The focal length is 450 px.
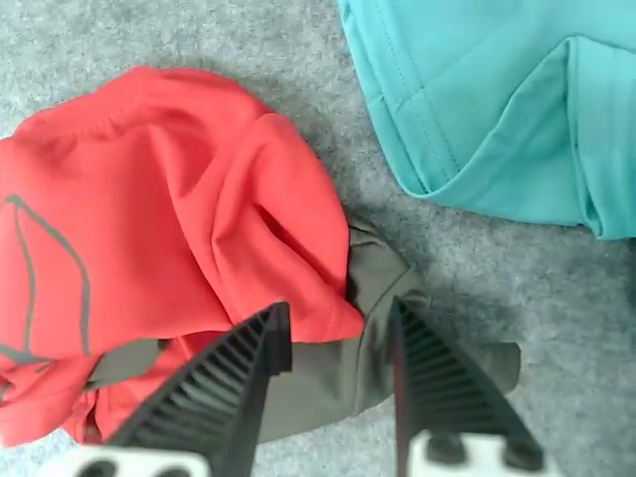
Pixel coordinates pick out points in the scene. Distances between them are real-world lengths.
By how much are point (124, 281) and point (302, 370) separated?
9.0 cm

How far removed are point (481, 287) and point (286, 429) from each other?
117mm

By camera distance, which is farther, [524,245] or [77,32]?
[77,32]

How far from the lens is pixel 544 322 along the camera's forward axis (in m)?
0.210

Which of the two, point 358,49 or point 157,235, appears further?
point 358,49

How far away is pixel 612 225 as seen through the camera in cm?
19.2

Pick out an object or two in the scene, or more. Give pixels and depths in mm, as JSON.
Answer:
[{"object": "olive shirt", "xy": [375, 272], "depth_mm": 193}, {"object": "red shirt", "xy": [168, 229], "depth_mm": 178}]

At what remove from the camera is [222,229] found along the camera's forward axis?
0.178 m

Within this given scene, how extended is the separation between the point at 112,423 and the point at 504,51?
0.245m

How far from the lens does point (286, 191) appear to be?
0.600ft

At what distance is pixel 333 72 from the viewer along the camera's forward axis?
212 millimetres

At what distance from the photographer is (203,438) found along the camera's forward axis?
81 millimetres

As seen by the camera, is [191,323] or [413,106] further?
[413,106]

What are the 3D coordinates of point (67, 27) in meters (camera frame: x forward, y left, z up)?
(0.231, 0.128, 0.109)

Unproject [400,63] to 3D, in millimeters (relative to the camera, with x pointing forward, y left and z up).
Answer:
(207, -39, 81)

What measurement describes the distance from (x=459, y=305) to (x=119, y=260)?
15.1cm

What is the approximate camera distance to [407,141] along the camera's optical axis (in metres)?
0.208

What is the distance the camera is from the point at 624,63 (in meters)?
0.193
